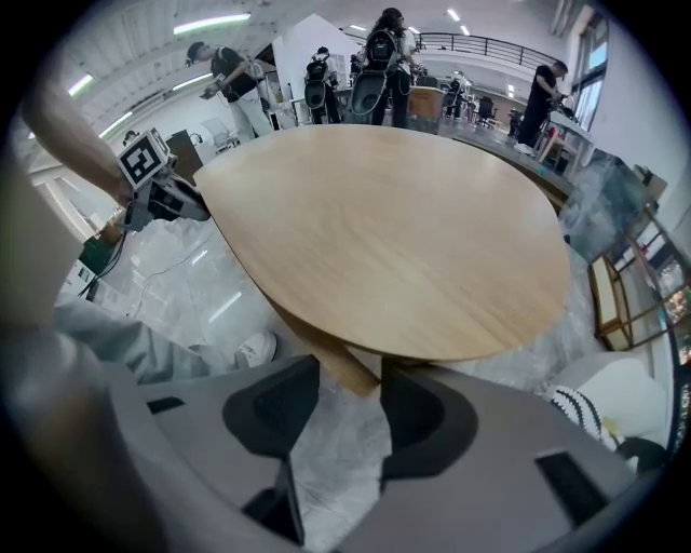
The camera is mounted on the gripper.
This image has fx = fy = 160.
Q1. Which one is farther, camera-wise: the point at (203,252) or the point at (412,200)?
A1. The point at (203,252)

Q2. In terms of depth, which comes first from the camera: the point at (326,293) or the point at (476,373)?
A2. The point at (326,293)

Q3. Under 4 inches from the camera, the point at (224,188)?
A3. No

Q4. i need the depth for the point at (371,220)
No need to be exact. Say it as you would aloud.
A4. Four inches

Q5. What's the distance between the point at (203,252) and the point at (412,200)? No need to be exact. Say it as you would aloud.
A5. Forty-seven inches

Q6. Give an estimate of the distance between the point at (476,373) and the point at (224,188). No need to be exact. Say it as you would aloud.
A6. Thirty inches

